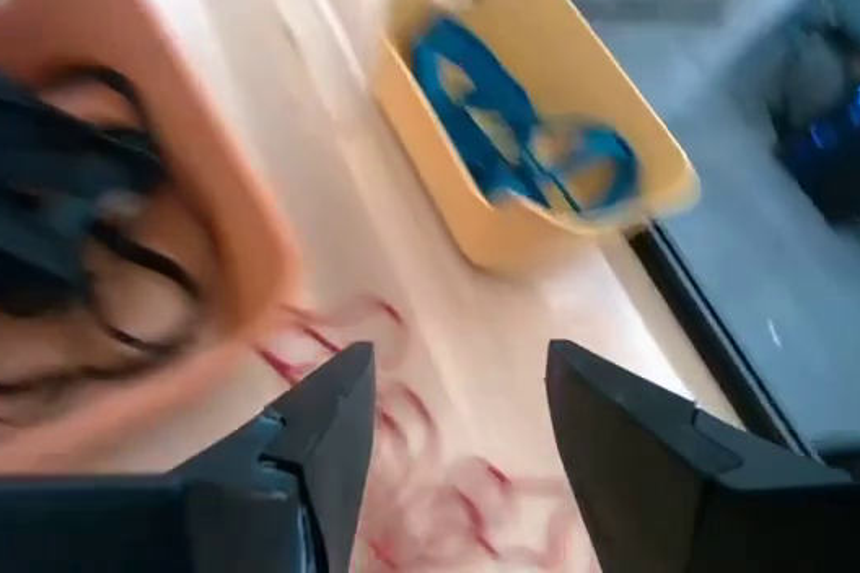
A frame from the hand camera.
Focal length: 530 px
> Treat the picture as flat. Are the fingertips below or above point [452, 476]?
above
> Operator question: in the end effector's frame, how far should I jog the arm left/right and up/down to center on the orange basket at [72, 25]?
6.5 inches left; 3.2 inches up
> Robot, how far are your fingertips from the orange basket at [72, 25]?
10.0 inches
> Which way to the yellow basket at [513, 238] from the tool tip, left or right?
right
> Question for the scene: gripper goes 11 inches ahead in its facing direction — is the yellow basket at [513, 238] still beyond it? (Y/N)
N
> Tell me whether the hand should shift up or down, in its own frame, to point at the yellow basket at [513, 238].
down
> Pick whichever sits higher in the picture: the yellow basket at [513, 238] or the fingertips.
the yellow basket at [513, 238]
